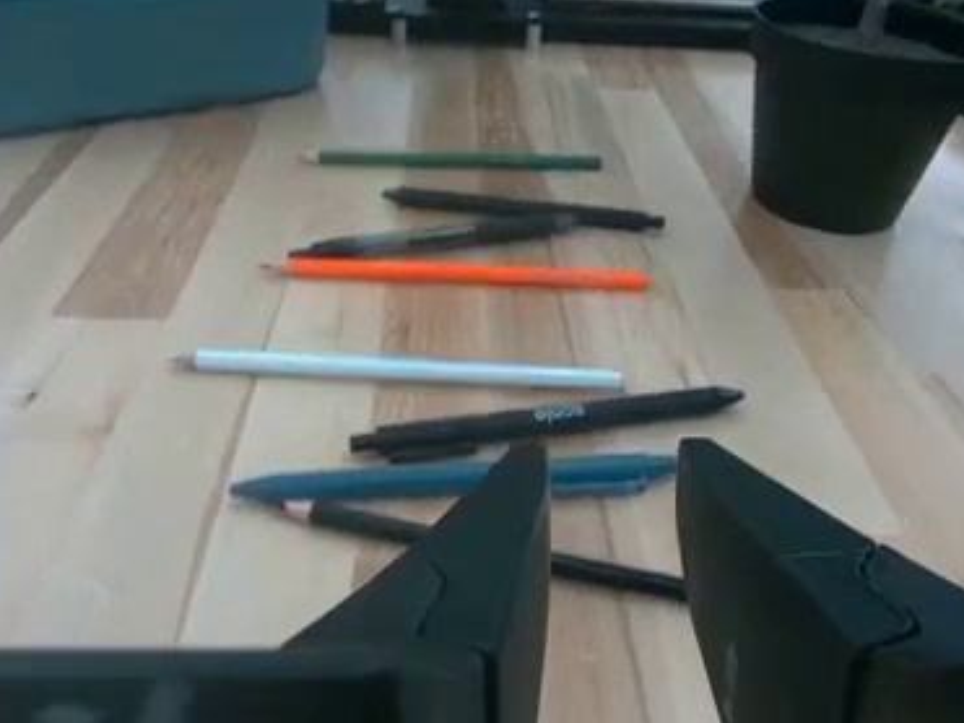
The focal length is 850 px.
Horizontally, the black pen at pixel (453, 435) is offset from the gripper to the left.
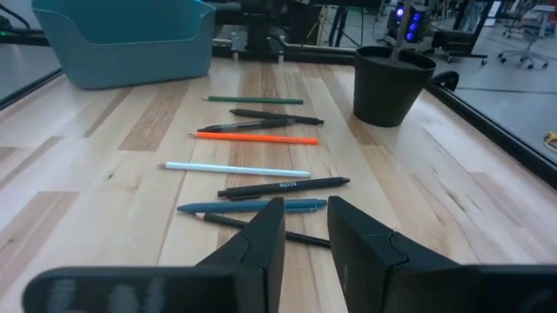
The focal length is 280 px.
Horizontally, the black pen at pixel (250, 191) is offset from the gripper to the left.
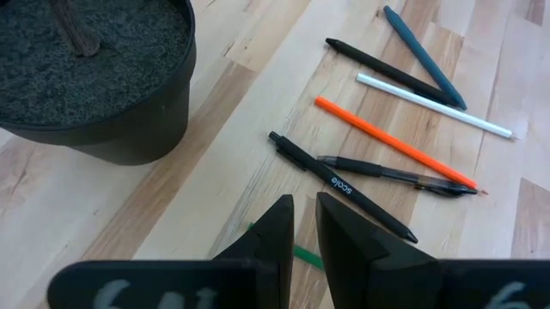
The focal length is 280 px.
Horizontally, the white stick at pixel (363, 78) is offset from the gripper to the right.
